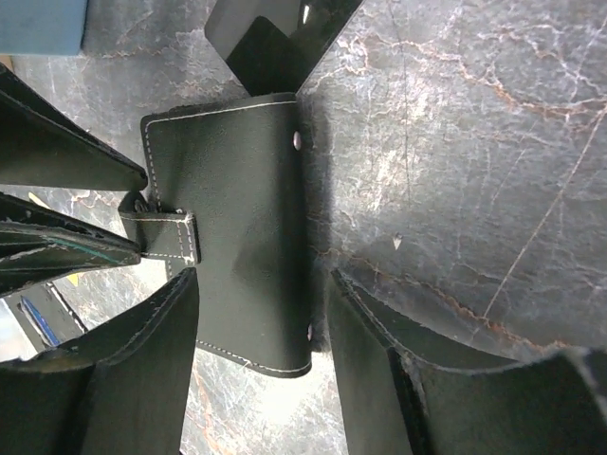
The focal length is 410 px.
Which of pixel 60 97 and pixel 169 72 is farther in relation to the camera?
pixel 60 97

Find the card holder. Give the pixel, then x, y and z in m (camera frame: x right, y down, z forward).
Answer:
[236, 218], at (-0.026, -0.003, 0.154)

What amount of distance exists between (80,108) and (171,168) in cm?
12.7

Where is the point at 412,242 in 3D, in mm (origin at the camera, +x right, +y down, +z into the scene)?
(34, 5, 134)

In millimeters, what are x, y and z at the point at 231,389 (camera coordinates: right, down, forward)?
(-38, 86, 214)

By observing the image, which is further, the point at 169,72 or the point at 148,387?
the point at 169,72

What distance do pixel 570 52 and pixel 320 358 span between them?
130 millimetres

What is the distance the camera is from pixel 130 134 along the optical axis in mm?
218

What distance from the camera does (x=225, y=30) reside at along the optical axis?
0.160m

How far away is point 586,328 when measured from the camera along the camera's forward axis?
0.365 ft

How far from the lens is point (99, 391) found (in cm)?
5.7

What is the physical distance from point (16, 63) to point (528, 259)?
35.7cm

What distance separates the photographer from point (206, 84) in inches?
6.85

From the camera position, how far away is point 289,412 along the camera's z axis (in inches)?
7.46

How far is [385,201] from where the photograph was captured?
0.447 feet

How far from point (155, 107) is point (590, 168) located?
7.00 inches

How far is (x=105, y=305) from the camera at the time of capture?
0.289 meters
